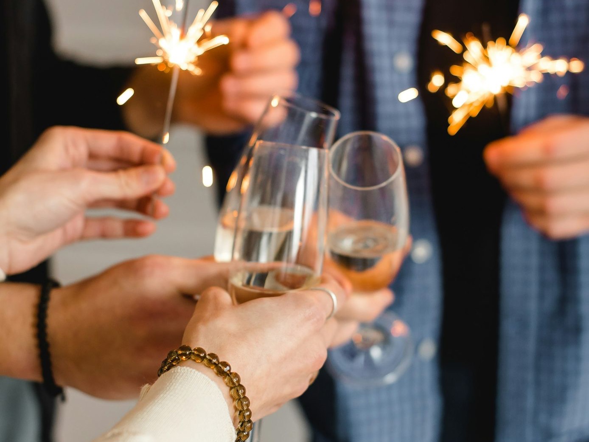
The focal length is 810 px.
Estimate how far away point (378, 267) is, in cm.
59.8
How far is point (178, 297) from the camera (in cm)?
55.6
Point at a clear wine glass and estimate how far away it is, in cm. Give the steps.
Position in the image: (368, 250)
Edge pixels: (364, 131), (375, 384)
Span in the image = sqrt((375 - 364)^2 + (384 - 131)^2) = 253 px
Actual span: about 18.7 cm
Distance = focal length * actual span / span in the image = 810 * 18.7 / 253 = 59.9 cm
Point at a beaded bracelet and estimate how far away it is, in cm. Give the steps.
Position in the image: (45, 342)
Edge pixels: (43, 282), (51, 396)
Span in the image = sqrt((51 - 43)^2 + (396 - 282)^2) = 114 px
Actual span: about 8.0 cm
Distance = focal length * actual span / span in the image = 810 * 8.0 / 114 = 56.8 cm
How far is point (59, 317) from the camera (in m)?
0.573
